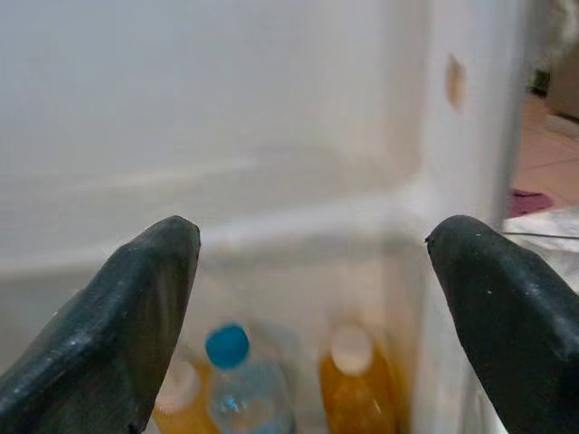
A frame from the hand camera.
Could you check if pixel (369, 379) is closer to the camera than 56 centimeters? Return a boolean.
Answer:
true
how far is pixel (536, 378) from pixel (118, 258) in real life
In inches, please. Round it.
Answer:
around 3 inches
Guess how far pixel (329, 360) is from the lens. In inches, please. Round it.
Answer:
around 11 inches
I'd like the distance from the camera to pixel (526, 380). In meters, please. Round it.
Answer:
around 0.06 meters
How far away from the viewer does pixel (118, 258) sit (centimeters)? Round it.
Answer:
around 7 centimeters
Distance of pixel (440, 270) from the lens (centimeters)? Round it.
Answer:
around 9 centimeters
